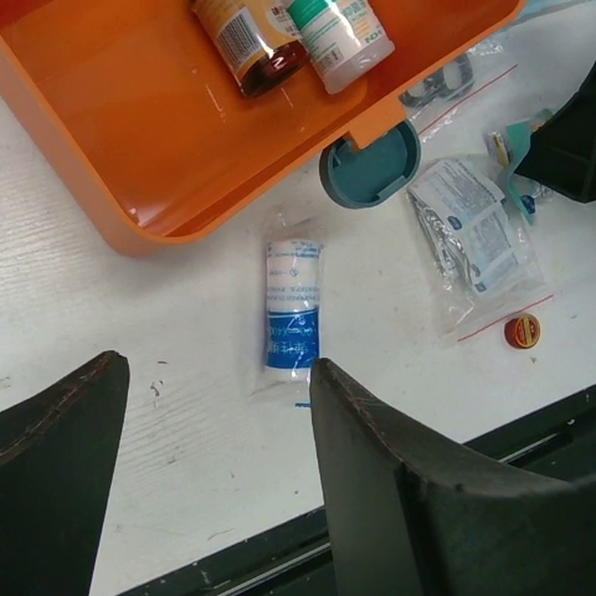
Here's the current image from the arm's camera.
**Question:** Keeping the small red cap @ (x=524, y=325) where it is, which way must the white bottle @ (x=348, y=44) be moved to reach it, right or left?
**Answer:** right

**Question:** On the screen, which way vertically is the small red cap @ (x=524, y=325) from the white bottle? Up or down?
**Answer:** down

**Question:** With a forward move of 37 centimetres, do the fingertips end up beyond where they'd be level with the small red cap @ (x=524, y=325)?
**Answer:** Yes.

